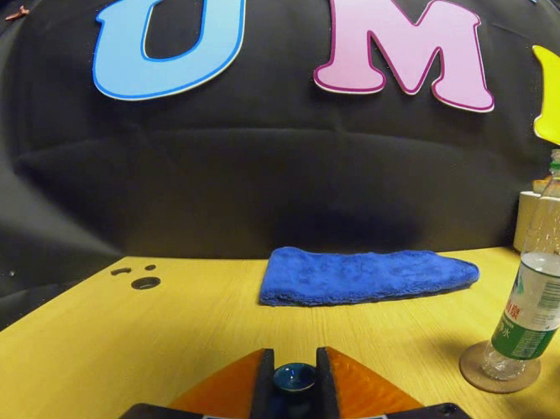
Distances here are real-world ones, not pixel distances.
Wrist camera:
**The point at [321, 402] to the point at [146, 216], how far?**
0.493 m

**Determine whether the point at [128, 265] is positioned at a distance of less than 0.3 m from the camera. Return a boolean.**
false

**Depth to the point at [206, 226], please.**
0.484 m

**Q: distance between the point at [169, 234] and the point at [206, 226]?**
0.089 m

